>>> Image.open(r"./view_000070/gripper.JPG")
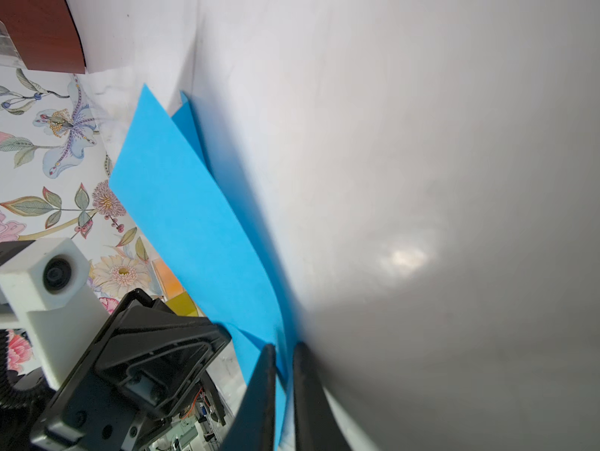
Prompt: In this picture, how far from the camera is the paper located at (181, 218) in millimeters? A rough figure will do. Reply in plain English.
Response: It's 110 mm away.

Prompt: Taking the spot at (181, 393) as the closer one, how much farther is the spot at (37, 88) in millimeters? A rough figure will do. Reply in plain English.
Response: Just about 332 mm.

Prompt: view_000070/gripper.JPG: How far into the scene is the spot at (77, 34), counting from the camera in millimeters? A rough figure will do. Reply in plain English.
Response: Estimated at 283 mm.

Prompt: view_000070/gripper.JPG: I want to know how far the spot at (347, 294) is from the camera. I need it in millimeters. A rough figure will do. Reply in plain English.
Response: The depth is 66 mm.

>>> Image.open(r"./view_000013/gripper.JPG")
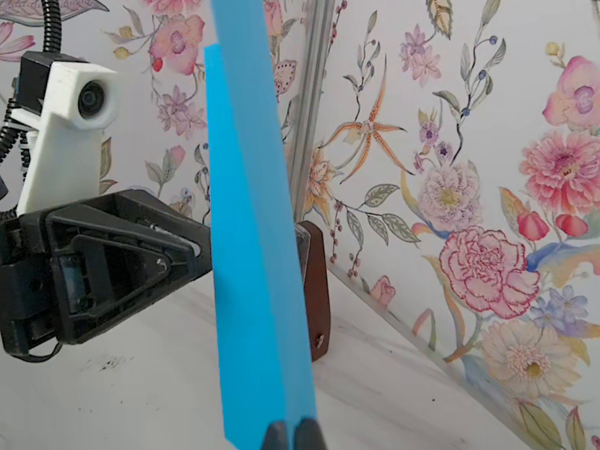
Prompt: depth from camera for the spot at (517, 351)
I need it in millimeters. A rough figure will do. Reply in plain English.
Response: It's about 736 mm away.

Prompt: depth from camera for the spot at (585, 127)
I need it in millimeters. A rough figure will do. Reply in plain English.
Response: Around 606 mm.

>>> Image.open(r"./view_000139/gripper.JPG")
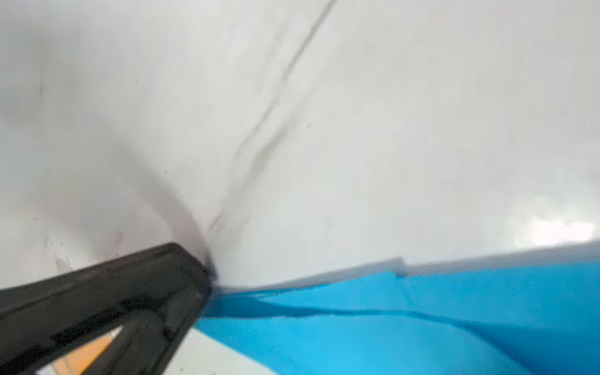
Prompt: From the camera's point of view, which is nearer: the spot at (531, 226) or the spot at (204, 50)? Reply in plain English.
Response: It looks like the spot at (531, 226) is nearer.

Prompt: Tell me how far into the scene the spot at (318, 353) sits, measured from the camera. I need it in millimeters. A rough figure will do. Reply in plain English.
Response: Around 118 mm.

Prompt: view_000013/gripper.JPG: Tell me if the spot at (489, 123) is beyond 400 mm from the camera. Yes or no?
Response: yes

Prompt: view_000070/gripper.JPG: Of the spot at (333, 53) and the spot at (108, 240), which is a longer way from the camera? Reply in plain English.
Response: The spot at (108, 240) is the more distant one.

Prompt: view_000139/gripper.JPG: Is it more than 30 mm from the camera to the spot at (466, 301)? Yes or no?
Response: yes

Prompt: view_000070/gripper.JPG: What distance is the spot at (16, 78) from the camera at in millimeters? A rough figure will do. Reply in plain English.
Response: The spot at (16, 78) sits about 488 mm away.

